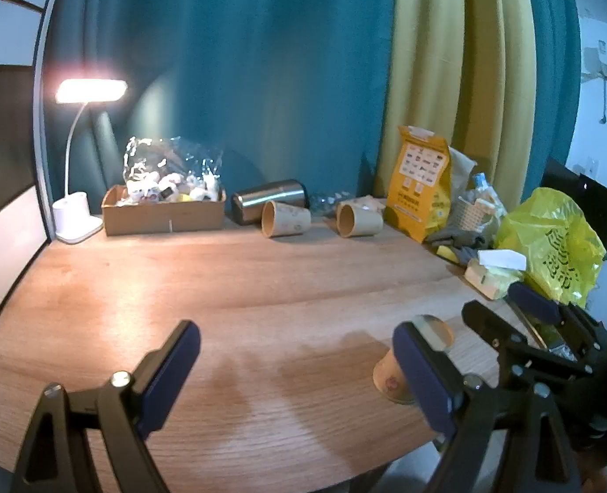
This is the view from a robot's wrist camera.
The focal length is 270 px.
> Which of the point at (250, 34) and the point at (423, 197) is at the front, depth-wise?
The point at (250, 34).
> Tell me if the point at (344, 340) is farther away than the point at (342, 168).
No.
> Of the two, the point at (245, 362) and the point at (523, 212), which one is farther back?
The point at (523, 212).
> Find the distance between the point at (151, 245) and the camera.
0.443 m.
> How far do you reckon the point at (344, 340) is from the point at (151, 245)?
0.374 m.
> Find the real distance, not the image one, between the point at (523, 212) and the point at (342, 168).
0.489 m.
